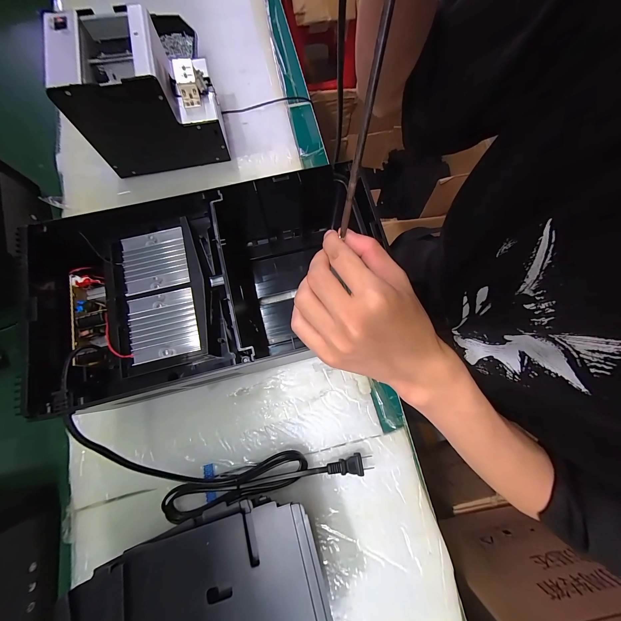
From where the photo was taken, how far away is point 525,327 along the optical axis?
8.53 inches

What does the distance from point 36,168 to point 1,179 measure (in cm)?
133.8

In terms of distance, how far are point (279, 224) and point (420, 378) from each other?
0.295 metres

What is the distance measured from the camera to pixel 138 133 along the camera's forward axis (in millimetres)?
370

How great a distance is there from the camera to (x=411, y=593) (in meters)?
0.306

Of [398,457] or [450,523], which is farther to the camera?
[450,523]

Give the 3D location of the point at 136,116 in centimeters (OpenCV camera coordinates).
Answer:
(-22.8, -25.4, 34.8)

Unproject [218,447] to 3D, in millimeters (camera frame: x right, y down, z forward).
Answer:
(-119, 176, 341)

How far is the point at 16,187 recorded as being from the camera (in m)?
0.386

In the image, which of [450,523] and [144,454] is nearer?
[144,454]

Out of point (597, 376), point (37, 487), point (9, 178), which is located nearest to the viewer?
point (597, 376)

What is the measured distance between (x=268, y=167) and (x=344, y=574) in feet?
1.890

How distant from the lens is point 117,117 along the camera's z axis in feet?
1.131

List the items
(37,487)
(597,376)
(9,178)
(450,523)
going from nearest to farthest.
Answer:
(597,376) < (37,487) < (9,178) < (450,523)

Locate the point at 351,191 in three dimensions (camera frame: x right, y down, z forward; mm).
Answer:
(27, -77, 172)

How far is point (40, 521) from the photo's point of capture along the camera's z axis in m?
0.314

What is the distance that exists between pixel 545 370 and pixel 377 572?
29.3 centimetres

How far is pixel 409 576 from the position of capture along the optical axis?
12.18 inches

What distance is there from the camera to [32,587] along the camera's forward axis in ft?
0.951

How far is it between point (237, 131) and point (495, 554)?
33.78 inches

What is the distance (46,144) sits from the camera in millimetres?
1221

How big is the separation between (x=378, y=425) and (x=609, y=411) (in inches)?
8.61
